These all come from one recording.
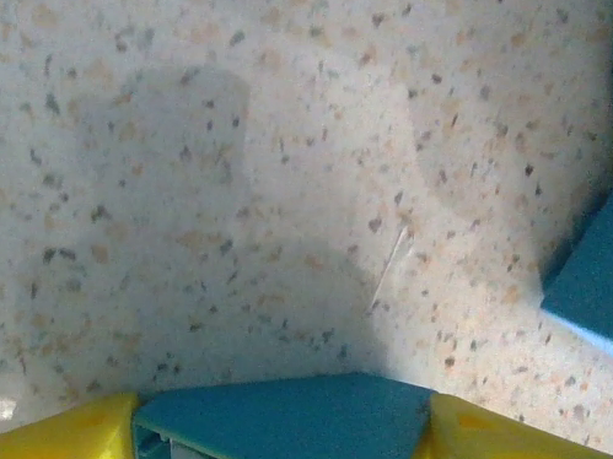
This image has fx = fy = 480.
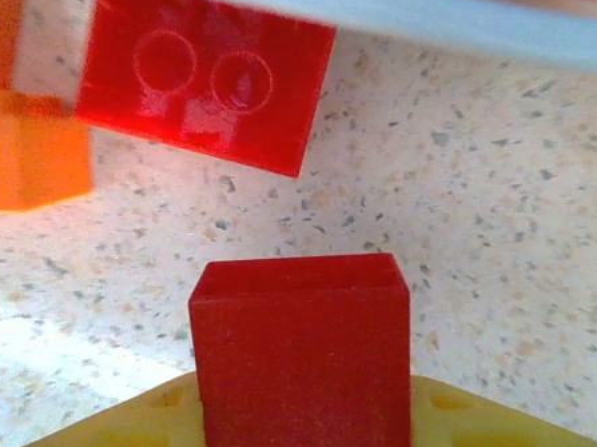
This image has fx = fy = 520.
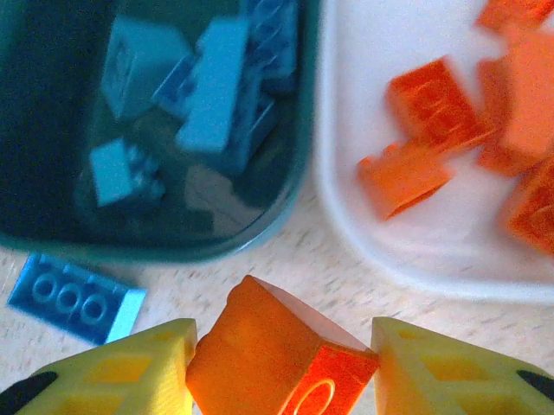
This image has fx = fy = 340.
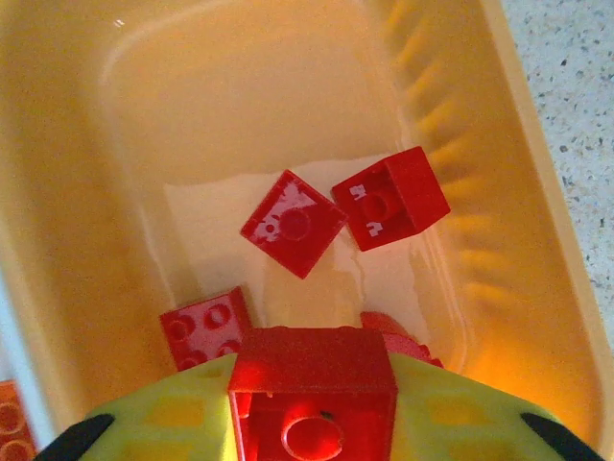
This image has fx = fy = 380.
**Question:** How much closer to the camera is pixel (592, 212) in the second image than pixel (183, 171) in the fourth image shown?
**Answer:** 4.3 cm

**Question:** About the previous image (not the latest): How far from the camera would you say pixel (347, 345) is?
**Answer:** 7.8 cm

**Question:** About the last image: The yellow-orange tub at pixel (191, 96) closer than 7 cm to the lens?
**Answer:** nope

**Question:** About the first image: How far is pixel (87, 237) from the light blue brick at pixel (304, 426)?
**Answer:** 5.1 cm

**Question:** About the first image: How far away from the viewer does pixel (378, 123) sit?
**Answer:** 9.5 cm

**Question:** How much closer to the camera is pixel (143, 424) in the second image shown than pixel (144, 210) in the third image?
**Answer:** 12.3 cm

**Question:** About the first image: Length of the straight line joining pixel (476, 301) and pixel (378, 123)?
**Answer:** 4.6 cm

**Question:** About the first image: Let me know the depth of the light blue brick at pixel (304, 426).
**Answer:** 8.4 cm

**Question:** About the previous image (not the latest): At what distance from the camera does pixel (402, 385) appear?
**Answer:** 6.8 cm

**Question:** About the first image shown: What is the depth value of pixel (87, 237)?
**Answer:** 8.3 cm

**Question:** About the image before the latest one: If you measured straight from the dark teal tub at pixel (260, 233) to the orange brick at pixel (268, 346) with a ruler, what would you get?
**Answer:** 4.9 cm

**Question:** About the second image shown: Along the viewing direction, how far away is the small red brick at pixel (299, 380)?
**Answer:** 7.5 cm

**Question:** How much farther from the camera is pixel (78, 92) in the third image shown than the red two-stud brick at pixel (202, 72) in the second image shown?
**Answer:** 10.7 cm

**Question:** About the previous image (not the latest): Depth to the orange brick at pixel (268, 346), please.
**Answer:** 7.8 cm

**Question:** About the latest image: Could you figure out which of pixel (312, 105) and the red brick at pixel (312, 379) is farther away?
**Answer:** pixel (312, 105)

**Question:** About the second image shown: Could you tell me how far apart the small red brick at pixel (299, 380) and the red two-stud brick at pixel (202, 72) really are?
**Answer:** 6.4 cm

